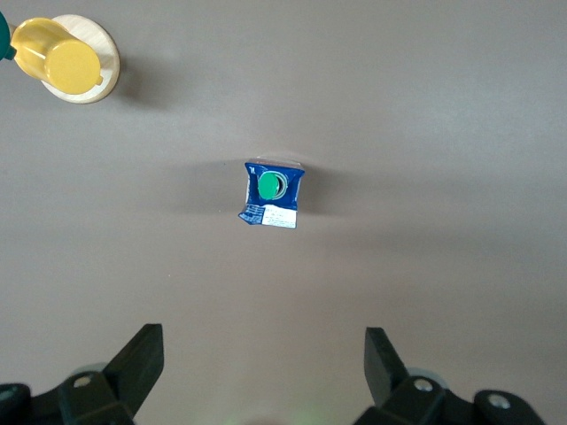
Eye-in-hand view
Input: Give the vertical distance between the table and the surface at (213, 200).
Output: 0 mm
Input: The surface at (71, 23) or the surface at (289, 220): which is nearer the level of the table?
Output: the surface at (71, 23)
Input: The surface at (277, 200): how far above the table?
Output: 196 mm
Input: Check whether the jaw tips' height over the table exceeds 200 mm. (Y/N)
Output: Y
